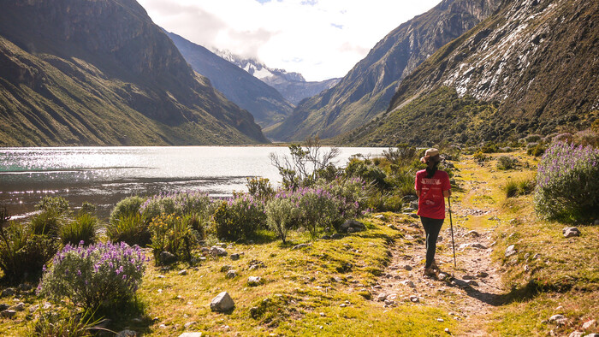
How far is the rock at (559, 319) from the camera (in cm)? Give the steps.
Opposite edges: (548, 319), (568, 320)
Real size ≈ 27.9 cm
Apparent size = √((568 − 548)² + (320 − 319)²) = 20 px
Focal length ≈ 300 px
Depth = focal length × real size / apparent size = 300 × 27.9 / 20 = 418.5 cm
